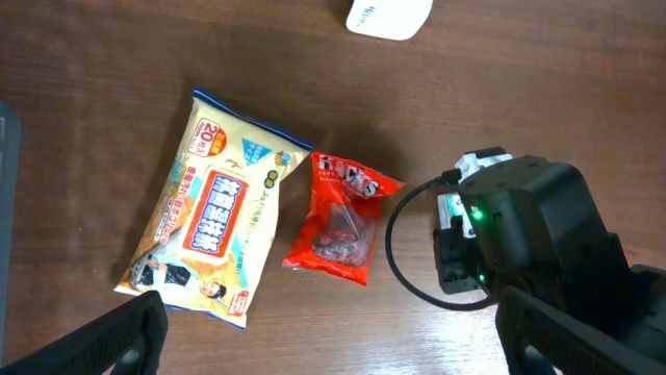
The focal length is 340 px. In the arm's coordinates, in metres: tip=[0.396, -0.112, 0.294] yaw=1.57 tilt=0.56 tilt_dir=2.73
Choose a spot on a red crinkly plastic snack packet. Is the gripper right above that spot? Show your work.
Red crinkly plastic snack packet: pixel (334, 246)
Going straight down, the gripper lands at: (269, 231)
Offset right in the picture ≈ 0.067 m
Offset up in the picture ≈ -0.014 m
Picture right, in the arm's axes = (cos(yaw), sin(yaw)) = (cos(1.57), sin(1.57)) = (0.001, 1.000)
Picture up, in the arm's axes = (-sin(yaw), cos(yaw)) = (-1.000, 0.001)
Move = offset right × picture right + offset up × picture up = 0.067 × (0.001, 1.000) + (-0.014) × (-1.000, 0.001) = (0.014, 0.067) m
Target = tip + move = (0.396, -0.112) + (0.014, 0.067) = (0.410, -0.045) m
Length of the move = √(0.014² + 0.067²) = 0.068 m
Lined up (within 0.02 m)? 0.068 ≥ 0.02, so no
